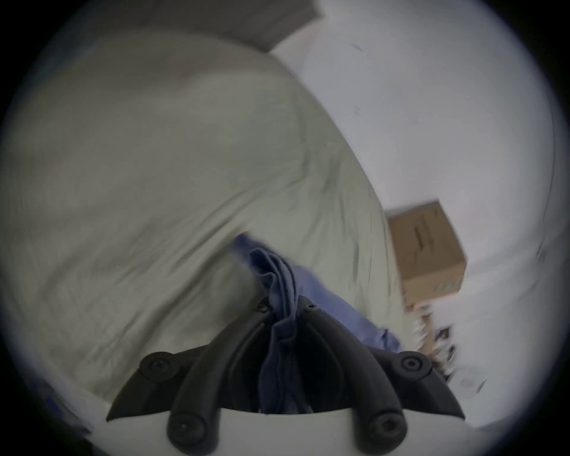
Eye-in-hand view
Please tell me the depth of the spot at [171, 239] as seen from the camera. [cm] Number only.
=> 11.6
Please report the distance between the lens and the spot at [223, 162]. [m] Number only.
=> 0.178
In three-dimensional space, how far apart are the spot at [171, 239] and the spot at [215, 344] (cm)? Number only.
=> 9.3
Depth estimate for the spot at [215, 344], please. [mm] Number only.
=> 60
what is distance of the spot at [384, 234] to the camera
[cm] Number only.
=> 90.1
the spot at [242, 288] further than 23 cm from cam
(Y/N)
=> N
